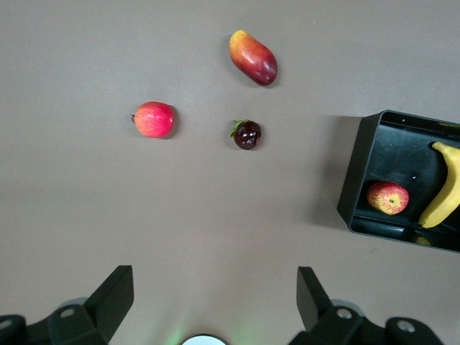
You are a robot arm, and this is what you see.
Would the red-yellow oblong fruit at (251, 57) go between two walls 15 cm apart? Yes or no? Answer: yes
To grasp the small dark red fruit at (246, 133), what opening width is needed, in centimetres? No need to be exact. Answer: 6 cm
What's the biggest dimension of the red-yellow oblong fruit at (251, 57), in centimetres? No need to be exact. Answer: 12 cm
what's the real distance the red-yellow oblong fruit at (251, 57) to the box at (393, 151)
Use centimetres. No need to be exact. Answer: 37 cm
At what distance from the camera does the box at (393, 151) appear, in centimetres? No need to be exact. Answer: 62 cm
